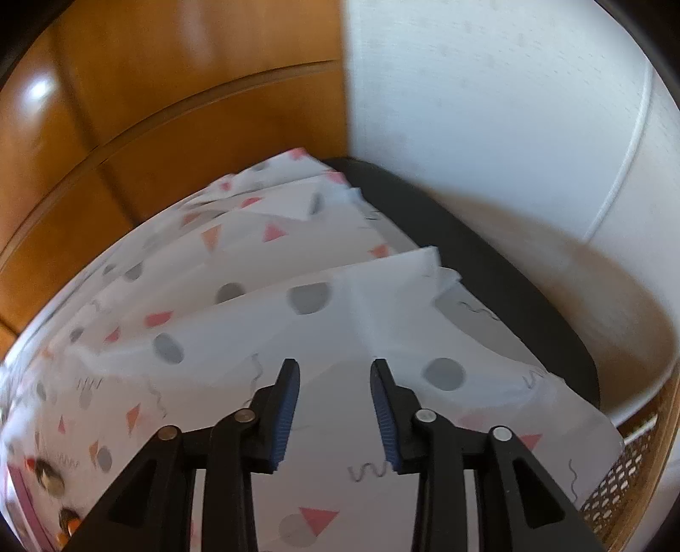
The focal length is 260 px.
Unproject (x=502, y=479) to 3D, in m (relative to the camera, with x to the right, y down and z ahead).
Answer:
(0.044, 0.048, 0.045)

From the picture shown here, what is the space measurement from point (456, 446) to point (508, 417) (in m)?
0.148

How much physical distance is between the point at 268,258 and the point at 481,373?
225 mm

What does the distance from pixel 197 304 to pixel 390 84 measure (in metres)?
0.385

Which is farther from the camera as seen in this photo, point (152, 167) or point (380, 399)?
point (152, 167)

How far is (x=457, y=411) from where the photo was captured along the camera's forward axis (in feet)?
0.558

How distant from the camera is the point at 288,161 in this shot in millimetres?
270

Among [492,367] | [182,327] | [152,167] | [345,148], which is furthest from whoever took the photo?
[345,148]

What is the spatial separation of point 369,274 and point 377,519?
0.182 m

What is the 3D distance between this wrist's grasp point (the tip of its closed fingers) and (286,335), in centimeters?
7.1

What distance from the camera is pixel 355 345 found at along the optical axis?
0.632 ft

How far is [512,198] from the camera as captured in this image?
234mm

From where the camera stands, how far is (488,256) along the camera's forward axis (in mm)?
266

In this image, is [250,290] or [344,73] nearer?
[250,290]

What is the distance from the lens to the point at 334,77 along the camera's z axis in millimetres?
314

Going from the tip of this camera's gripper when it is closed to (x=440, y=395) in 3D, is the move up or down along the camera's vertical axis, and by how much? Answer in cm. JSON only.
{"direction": "down", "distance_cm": 3.8}

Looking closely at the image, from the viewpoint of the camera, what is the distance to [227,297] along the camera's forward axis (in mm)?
248

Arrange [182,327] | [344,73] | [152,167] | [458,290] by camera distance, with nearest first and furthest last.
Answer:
[182,327]
[458,290]
[152,167]
[344,73]

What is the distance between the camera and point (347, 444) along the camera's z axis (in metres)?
0.169

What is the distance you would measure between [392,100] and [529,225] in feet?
0.838

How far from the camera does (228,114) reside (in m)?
0.278

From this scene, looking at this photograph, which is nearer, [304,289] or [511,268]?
[304,289]

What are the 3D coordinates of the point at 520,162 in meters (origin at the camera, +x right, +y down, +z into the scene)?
(0.199, -0.143, 0.199)

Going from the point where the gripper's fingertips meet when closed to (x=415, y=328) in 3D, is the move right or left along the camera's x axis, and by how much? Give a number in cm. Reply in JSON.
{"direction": "right", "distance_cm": 5.9}

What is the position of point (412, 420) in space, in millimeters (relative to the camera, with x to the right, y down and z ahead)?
(25, 40, 75)

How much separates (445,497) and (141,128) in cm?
41.9

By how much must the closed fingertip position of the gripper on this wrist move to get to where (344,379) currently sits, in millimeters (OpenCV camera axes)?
(6, 28, 65)
